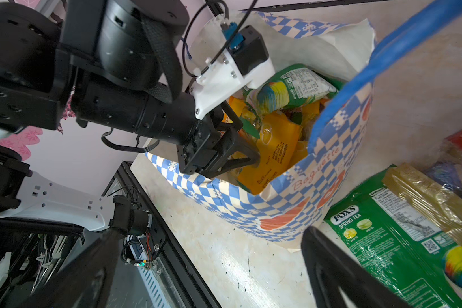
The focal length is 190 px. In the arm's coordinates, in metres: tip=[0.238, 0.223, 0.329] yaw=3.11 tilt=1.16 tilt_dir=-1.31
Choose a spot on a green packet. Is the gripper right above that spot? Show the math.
Green packet: at (399, 246)
Spot straight below the gripper: (318, 265)
Gap right in the image ~ 0.107 m
Gap up in the image ~ 0.016 m
Image right, in the arm's axes = (cos(yaw), sin(yaw)) = (cos(3.11), sin(3.11)) = (-1.000, 0.032)
Image up, in the arm's axes = (-sin(yaw), cos(yaw)) = (-0.032, -1.000)
Move = gap right * image right + gap up * image up = 0.107 * (-1.000, 0.032) + 0.016 * (-0.032, -1.000) = (-0.108, -0.013) m
Target = tip + move = (0.238, 0.223) + (-0.108, -0.013) = (0.130, 0.210) m
Length of the move = sqrt((-0.108)**2 + (-0.013)**2) = 0.109 m
Lined up (within 0.02 m)? 0.109 >= 0.02, so no
